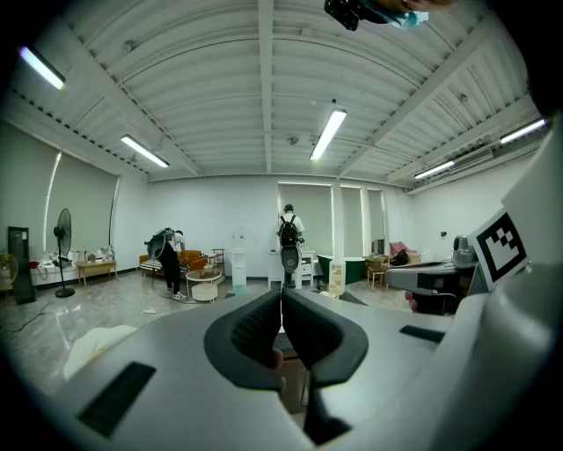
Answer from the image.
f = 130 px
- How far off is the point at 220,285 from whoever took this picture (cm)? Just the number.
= 273
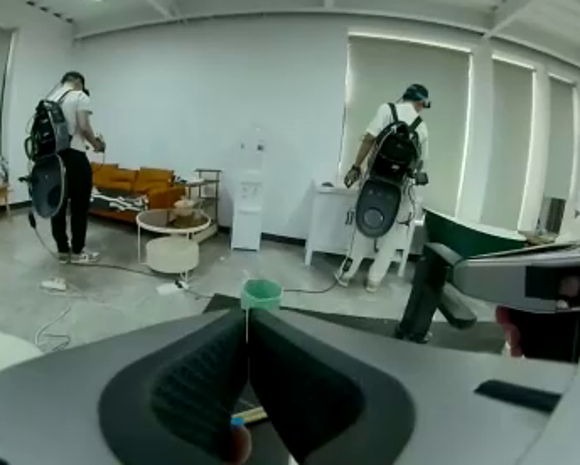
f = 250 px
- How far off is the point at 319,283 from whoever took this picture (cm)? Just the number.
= 234
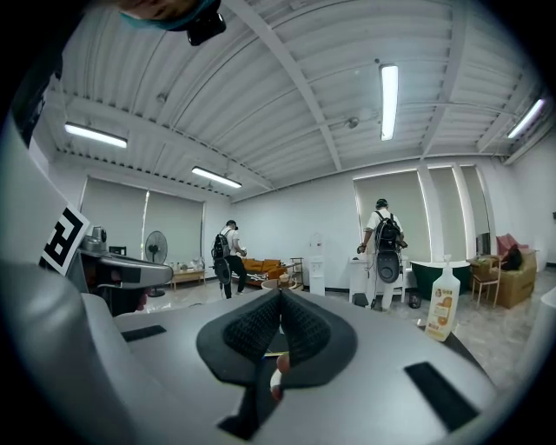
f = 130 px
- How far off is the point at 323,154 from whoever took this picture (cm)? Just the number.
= 257
